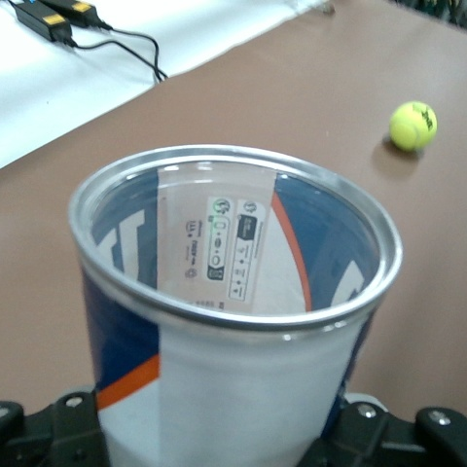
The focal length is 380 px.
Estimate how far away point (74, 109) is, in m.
0.55
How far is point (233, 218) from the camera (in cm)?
16.1
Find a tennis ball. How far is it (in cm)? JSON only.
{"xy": [413, 126], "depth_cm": 54.9}
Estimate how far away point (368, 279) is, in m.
0.14
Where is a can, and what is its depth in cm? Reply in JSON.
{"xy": [239, 267], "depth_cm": 16.9}
